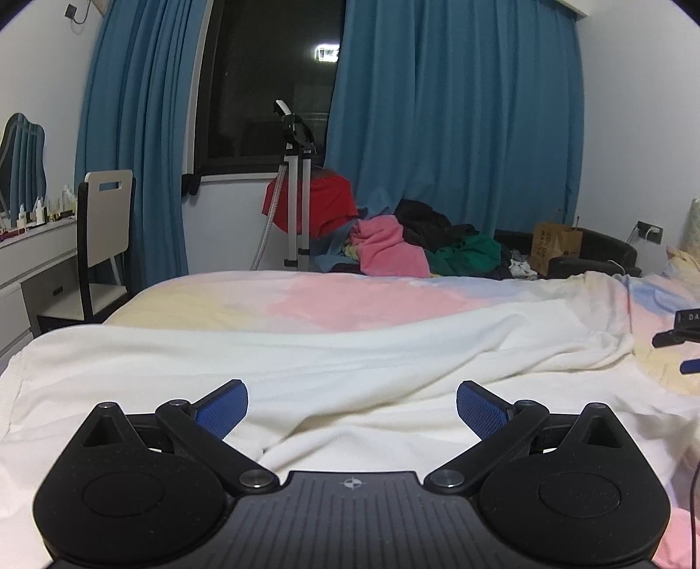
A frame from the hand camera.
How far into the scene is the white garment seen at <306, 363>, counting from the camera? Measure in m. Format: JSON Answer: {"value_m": 0.390}
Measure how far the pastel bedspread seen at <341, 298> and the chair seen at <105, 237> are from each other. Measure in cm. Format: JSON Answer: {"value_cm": 112.7}
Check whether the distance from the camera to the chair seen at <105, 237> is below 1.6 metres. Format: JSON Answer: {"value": true}
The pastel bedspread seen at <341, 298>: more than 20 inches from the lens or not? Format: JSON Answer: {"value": true}
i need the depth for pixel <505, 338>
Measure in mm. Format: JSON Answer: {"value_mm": 511}
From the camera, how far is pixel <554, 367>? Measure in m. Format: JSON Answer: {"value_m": 0.435}
